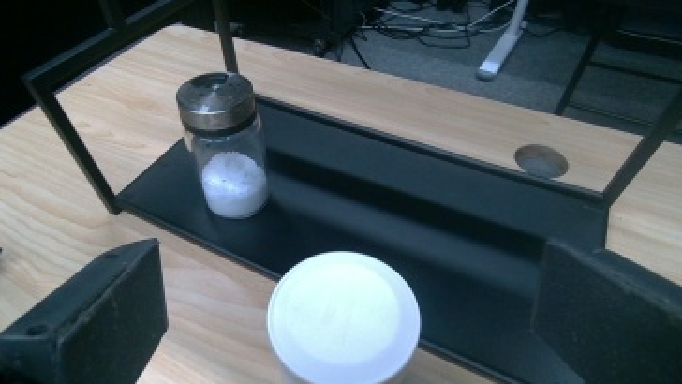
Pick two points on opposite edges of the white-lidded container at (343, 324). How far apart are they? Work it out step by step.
Actual span: about 5.0 cm
Edges: (272, 350), (415, 350)
Apparent span = 415 - 272 = 143 px
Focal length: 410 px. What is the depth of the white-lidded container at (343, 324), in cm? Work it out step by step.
Depth = focal length * actual span / apparent span = 410 * 5.0 / 143 = 14.3 cm
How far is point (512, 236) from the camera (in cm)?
33.1
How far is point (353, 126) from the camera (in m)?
0.427
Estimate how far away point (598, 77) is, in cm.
161.8
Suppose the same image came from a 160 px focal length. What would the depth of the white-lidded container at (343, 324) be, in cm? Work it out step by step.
Depth = focal length * actual span / apparent span = 160 * 5.0 / 143 = 5.6 cm
